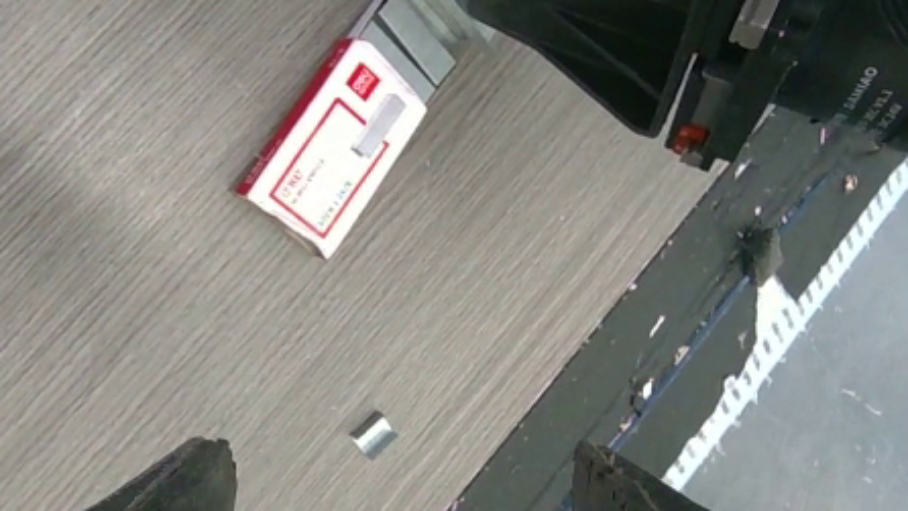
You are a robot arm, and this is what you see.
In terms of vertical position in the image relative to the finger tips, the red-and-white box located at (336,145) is further up.
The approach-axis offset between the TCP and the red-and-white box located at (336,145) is 15.7 centimetres.
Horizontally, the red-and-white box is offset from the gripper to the left.
